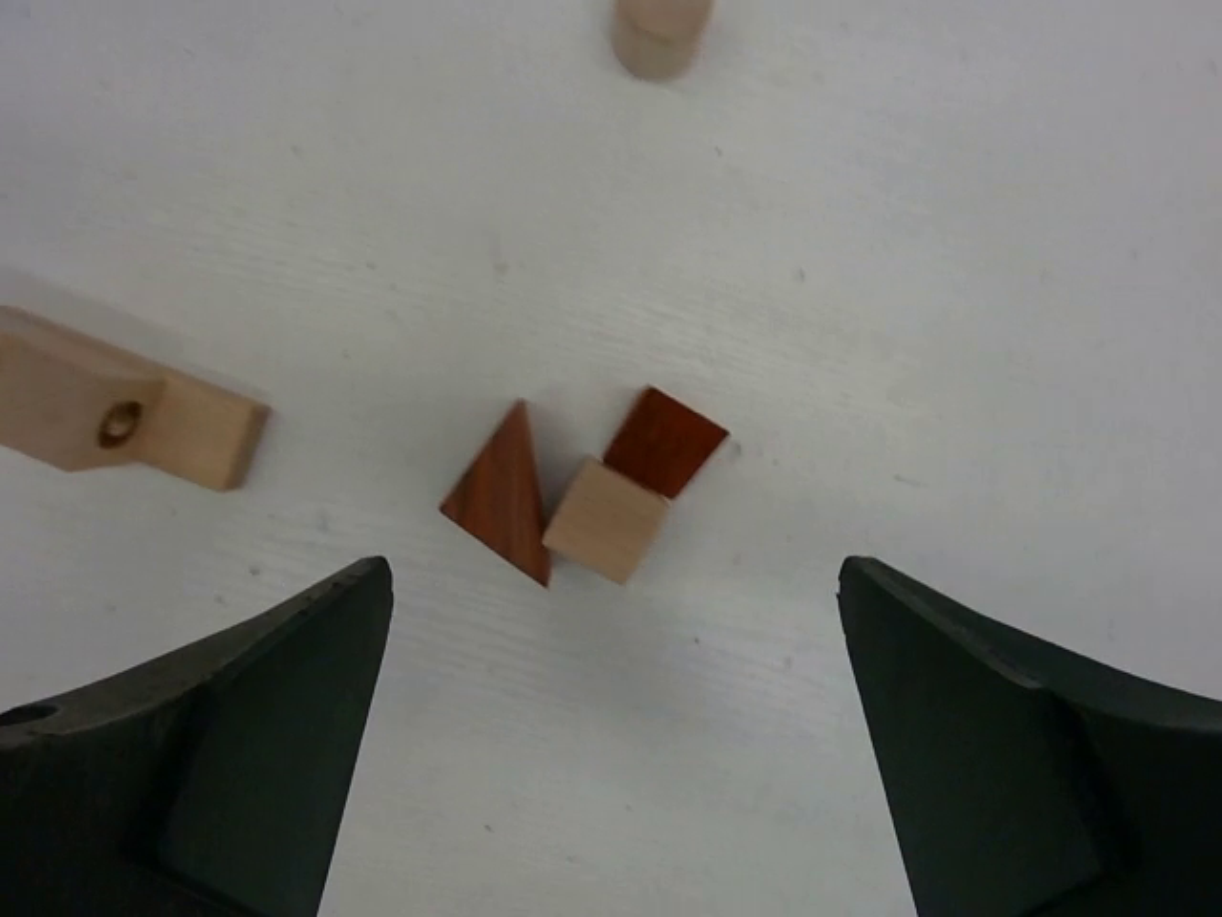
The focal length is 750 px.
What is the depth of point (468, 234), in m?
0.25
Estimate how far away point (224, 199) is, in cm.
24.0
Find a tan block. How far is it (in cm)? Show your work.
Pixel: (604, 526)
Opposite edges: (564, 500), (650, 545)
Size in pixels = sqrt((650 - 564)^2 + (545 - 500)^2) = 97 px
Actual size: about 3.0 cm
Distance from the camera = focal length * actual size / size in pixels = 750 * 3.0 / 97 = 23.2 cm
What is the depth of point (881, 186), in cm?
25.1
